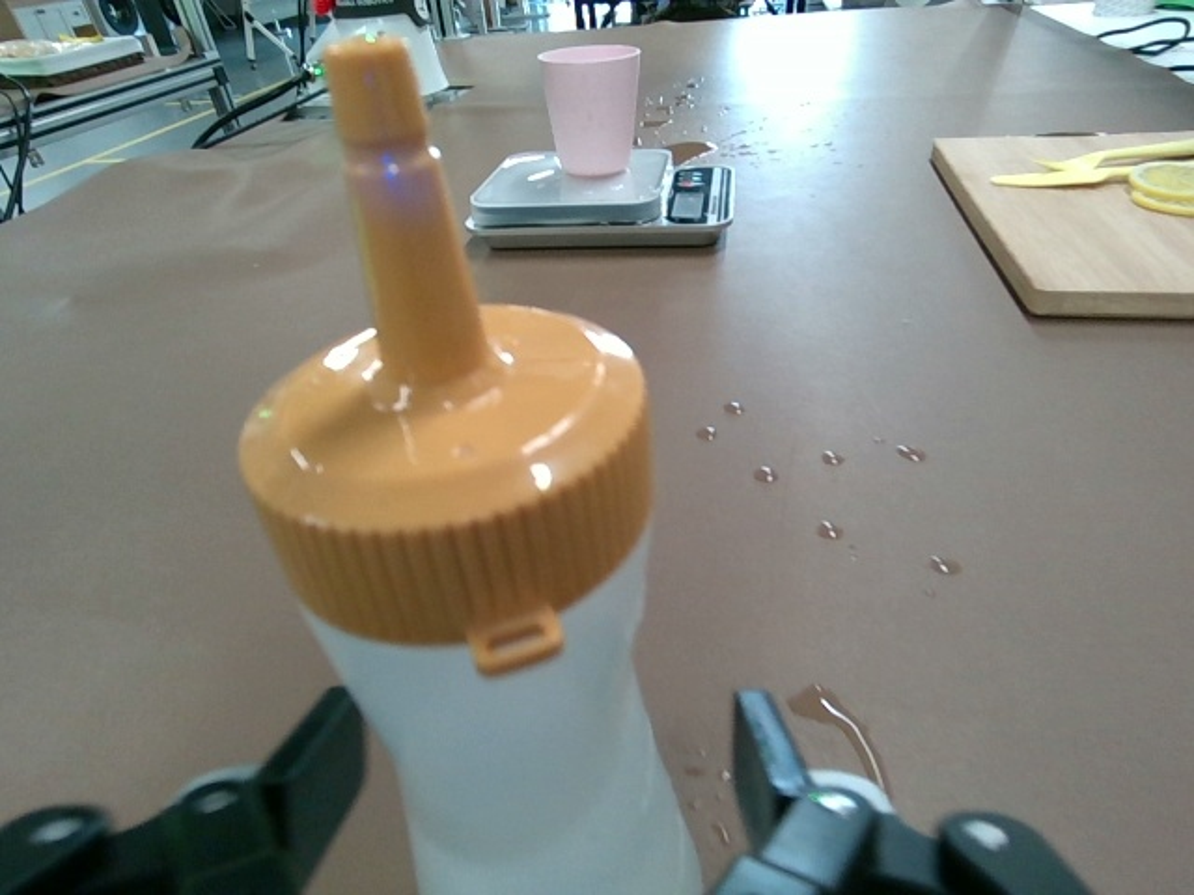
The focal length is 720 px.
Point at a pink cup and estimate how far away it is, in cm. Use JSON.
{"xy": [590, 82], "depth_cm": 51.9}
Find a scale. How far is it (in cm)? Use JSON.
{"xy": [528, 206], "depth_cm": 53.6}
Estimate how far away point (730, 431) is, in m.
0.350
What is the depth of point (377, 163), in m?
0.078
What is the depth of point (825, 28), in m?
1.332
